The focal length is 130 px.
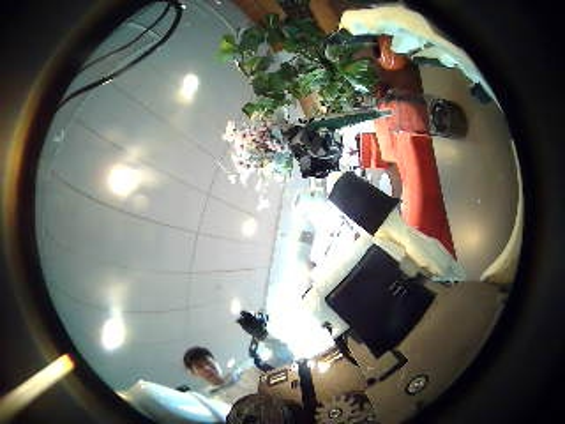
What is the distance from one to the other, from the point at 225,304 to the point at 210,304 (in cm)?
30.0

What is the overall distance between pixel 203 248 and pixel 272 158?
1.654 m

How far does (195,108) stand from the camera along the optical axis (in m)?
1.272

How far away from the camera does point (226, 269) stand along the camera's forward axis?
189.2 cm

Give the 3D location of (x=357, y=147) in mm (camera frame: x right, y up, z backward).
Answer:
(2973, 2284, -4244)

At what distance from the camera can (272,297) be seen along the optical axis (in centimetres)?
277.0

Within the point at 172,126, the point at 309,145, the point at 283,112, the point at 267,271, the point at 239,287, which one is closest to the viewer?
the point at 309,145

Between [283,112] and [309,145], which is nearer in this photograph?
[309,145]

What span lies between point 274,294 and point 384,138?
3.751 metres

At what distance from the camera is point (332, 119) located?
0.301m

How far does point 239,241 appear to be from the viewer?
2141mm

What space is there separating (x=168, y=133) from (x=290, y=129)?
5.058 ft

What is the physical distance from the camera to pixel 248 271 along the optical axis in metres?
2.320

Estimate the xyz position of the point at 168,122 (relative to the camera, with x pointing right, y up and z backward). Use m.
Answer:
(-1.217, 0.956, -1.033)

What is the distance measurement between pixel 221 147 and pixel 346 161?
4390mm

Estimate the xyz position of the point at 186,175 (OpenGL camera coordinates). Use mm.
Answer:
(-1066, 382, -1335)

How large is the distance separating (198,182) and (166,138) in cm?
65.1

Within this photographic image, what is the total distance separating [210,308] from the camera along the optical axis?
5.135 ft

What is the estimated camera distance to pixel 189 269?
4.501 ft

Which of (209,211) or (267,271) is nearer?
(209,211)

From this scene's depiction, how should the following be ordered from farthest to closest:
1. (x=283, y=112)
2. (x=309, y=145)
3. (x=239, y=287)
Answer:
(x=239, y=287)
(x=283, y=112)
(x=309, y=145)

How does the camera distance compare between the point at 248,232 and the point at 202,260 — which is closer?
the point at 202,260

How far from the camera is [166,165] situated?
111.7 centimetres
